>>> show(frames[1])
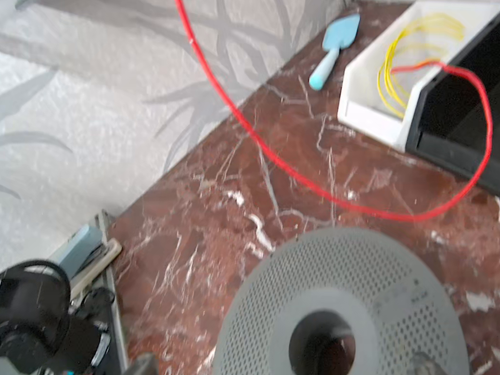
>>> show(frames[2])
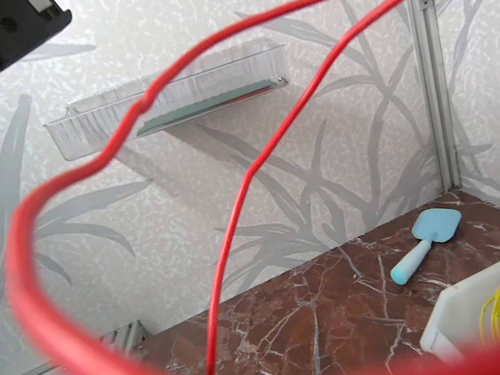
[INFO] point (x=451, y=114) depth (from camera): 25 inches
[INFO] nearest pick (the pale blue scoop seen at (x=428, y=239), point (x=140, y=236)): The pale blue scoop seen at (x=428, y=239)
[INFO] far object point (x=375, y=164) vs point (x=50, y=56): Point (x=375, y=164)
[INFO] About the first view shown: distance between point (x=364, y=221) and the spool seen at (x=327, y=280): 5 inches
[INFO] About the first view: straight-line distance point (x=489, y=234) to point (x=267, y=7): 24 inches
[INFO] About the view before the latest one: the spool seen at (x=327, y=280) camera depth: 11 inches
